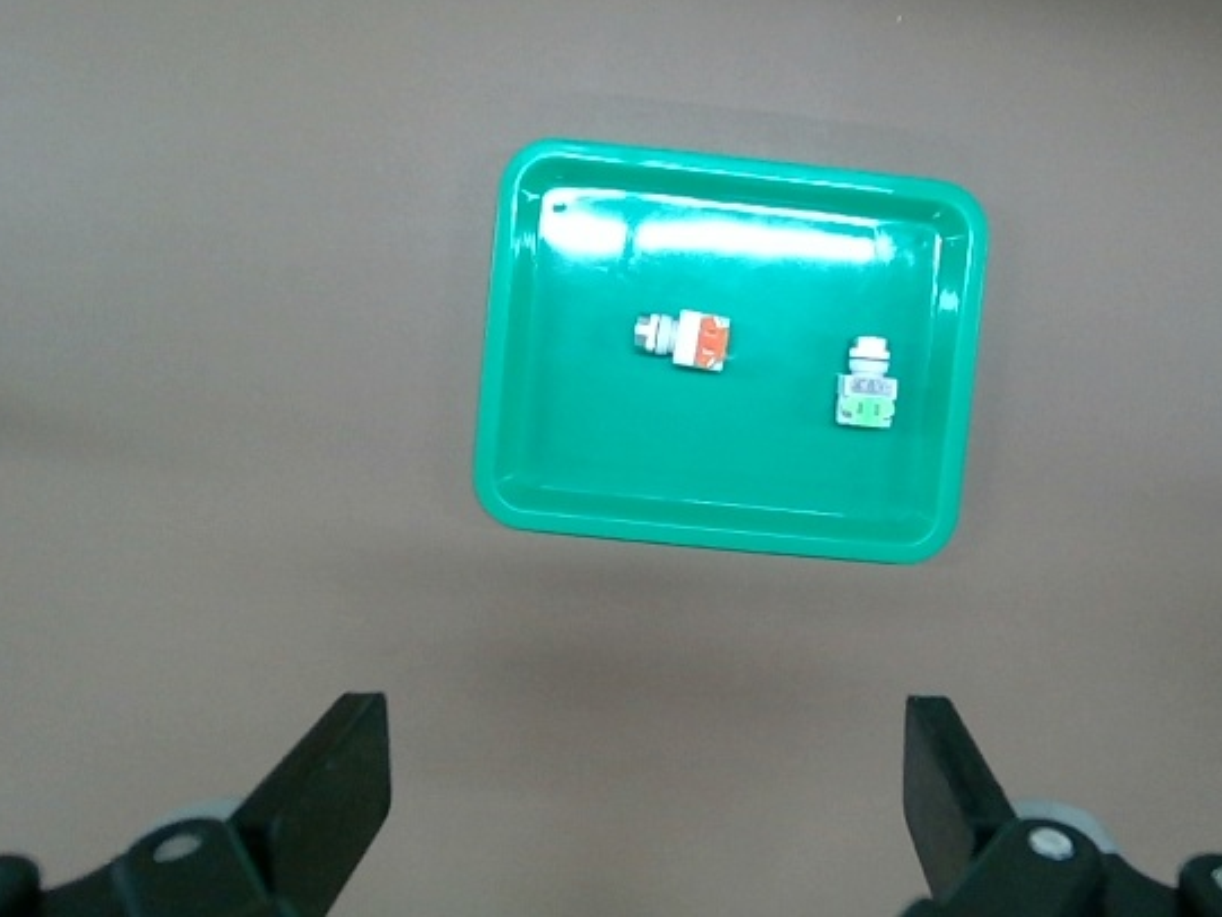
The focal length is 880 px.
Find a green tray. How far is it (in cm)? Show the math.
Pixel: (604, 441)
Edge pixels: (488, 330), (971, 375)
Apparent size = √((971 - 488)² + (375 - 330)²) = 485 px
True size ≈ 33.2 cm
Depth = focal length × true size / apparent size = 880 × 33.2 / 485 = 60.2 cm
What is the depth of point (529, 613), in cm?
62.5
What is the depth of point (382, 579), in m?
0.620
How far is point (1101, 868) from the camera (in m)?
0.100
